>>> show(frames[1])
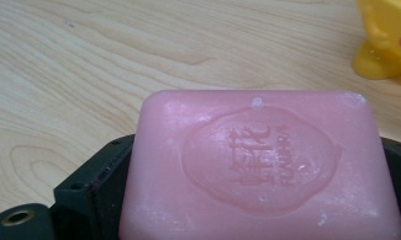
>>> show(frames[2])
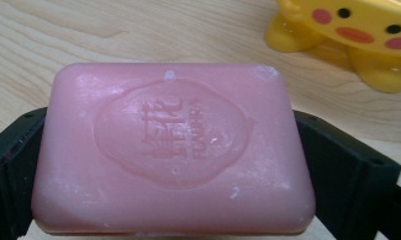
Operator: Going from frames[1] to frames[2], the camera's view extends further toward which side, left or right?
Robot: Right.
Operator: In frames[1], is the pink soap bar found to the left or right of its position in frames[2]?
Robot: Right.
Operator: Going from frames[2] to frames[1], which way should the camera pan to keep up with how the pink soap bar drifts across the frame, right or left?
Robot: Right.
